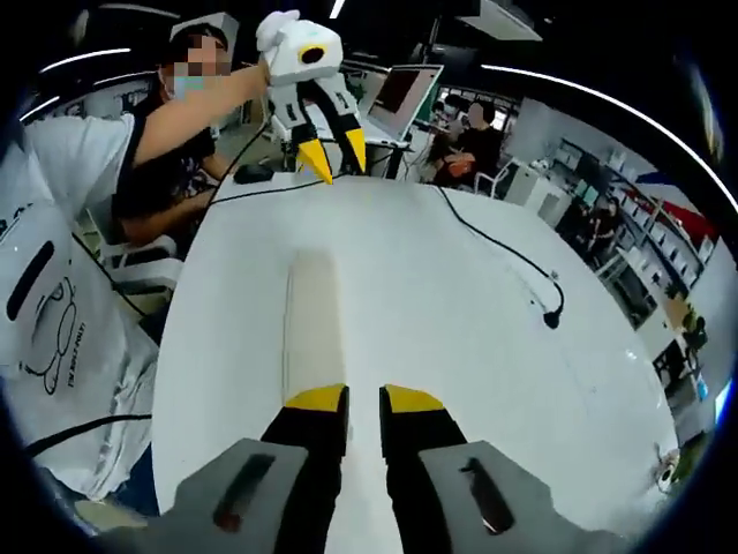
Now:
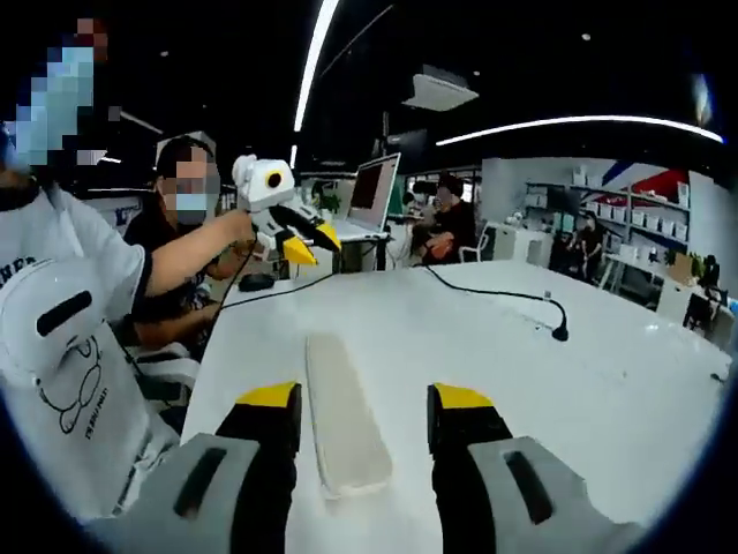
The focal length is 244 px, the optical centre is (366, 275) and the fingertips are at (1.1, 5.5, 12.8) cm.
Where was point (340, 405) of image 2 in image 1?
[315, 342]
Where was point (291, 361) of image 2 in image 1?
[274, 281]
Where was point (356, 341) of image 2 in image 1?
[348, 265]
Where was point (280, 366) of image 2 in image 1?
[264, 286]
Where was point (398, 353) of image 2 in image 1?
[387, 291]
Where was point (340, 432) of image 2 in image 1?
[310, 373]
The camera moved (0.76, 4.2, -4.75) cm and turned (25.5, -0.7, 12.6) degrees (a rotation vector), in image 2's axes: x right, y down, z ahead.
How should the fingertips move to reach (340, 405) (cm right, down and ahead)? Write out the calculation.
Same point in image 1: (315, 342)
Lens distortion: too large to triangulate
Estimated depth ≈ 24.6 cm
Right of the camera ≈ -2.9 cm
Down from the camera ≈ 14.6 cm
Offset = (right, down, depth) − fingertips = (-2.9, 14.6, 24.6) − (1.1, 5.5, 12.8) = (-4.0, 9.1, 11.8) cm
Is that point where the fingertips would close? no
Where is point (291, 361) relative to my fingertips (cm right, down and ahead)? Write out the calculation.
Same point in image 1: (274, 281)
Lens distortion: too large to triangulate
Estimated depth ≈ 32.2 cm
Right of the camera ≈ -10.8 cm
Down from the camera ≈ 12.3 cm
Offset = (right, down, depth) − fingertips = (-10.8, 12.3, 32.2) − (1.1, 5.5, 12.8) = (-11.9, 6.8, 19.4) cm
Is that point where the fingertips would close? no
